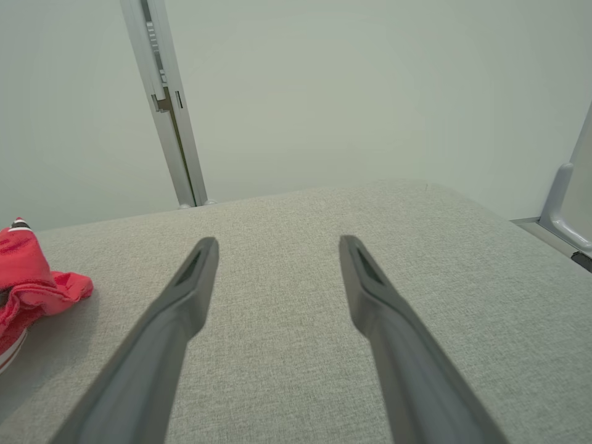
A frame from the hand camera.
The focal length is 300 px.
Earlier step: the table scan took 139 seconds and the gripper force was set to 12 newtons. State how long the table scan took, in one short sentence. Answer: The table scan took 139 seconds.
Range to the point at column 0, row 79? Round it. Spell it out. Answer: fifty-three centimetres
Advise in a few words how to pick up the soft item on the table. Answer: Pinch a raised fold and lift gently.
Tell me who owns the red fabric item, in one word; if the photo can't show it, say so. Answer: Unknown
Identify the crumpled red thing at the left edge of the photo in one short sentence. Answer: It is a bunched-up piece of red cloth with some white and dark parts.
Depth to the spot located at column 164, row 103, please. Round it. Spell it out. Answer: sixty-two centimetres
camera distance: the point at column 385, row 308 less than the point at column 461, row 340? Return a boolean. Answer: true
